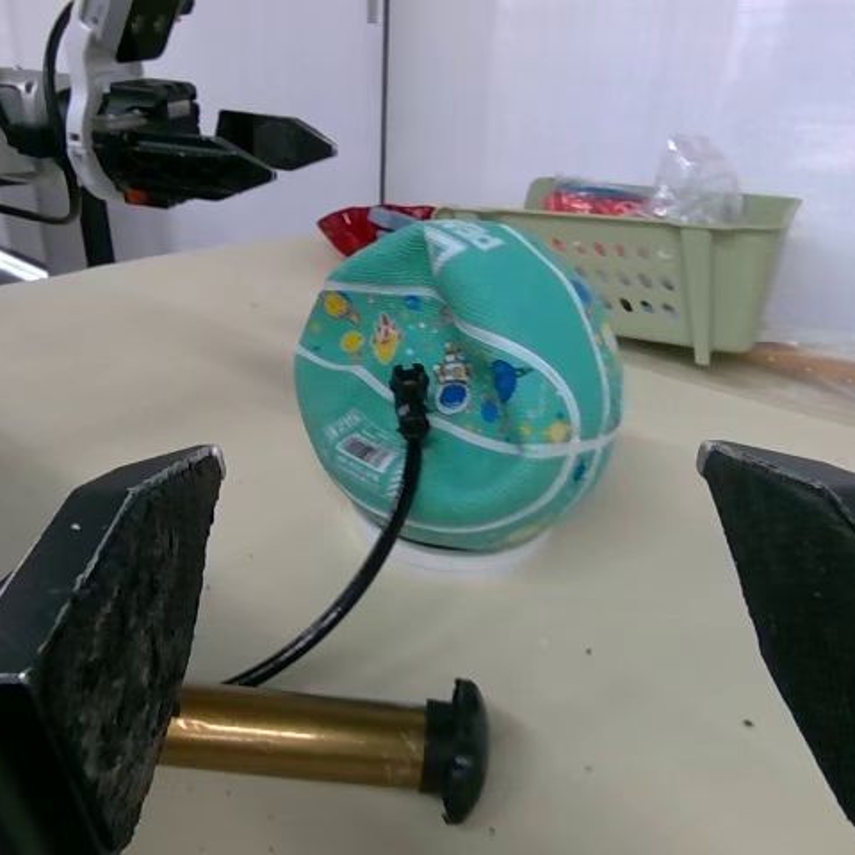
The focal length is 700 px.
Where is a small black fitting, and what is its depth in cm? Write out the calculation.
Position in the image: (408, 382)
Opposite edges: (409, 367), (409, 439)
Span in pixels = 439 - 367 = 72 px
Real span ≈ 3.5 cm
Depth = focal length · real span / span in pixels = 700 · 3.5 / 72 = 34.0 cm
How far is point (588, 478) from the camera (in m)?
0.322
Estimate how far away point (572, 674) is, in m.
0.298
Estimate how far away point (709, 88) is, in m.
0.770
